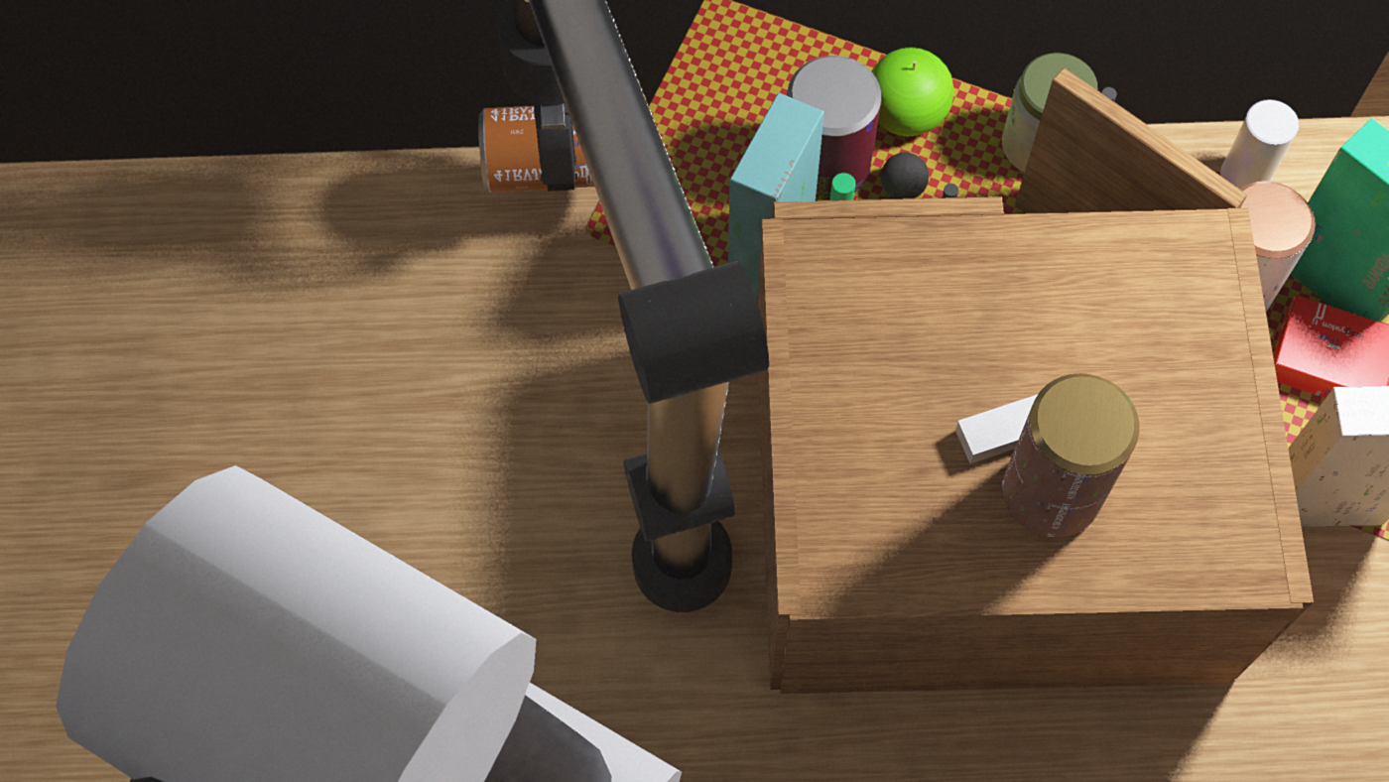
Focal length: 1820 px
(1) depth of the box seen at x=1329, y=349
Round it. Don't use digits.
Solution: five feet
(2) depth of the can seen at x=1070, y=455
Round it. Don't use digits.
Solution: four feet
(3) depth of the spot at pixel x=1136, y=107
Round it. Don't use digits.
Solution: seven feet
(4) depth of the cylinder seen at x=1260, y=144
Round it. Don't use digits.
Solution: five feet
